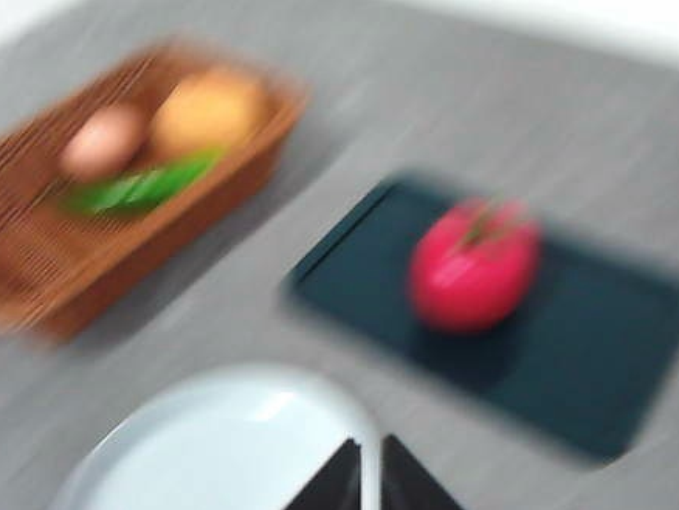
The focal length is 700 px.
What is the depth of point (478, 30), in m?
0.749
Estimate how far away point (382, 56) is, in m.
0.735
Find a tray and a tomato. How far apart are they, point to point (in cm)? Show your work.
Tray: at (11, 262), depth ~ 56.1 cm
Tomato: at (473, 264), depth ~ 43.7 cm
Offset across the image ~ 35.1 cm
Depth offset = 56.1 - 43.7 = 12.4 cm
Distance = sqrt(offset across the image**2 + depth offset**2) = sqrt(35.1**2 + 12.4**2) = 37.2 cm
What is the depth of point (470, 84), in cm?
68.9
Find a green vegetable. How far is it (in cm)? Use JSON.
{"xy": [140, 192], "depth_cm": 56.0}
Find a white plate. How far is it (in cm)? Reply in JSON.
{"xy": [188, 481], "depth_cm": 42.1}
